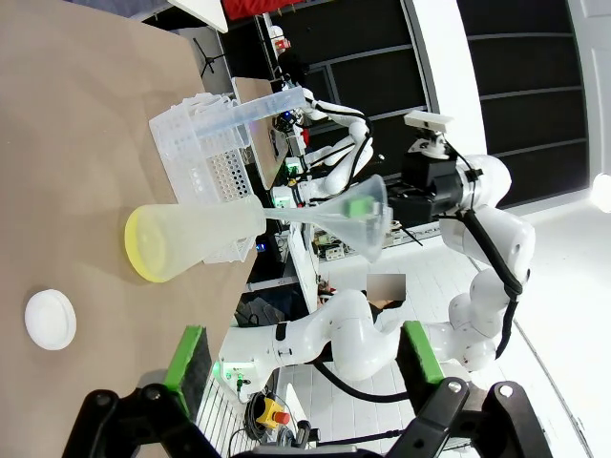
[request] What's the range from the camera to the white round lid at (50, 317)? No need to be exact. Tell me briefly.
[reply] 23 cm.
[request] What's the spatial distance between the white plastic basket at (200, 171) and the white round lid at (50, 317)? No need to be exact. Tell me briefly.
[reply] Best guess: 33 cm.
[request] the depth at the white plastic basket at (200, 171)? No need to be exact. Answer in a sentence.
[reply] The camera is 52 cm from the white plastic basket at (200, 171).
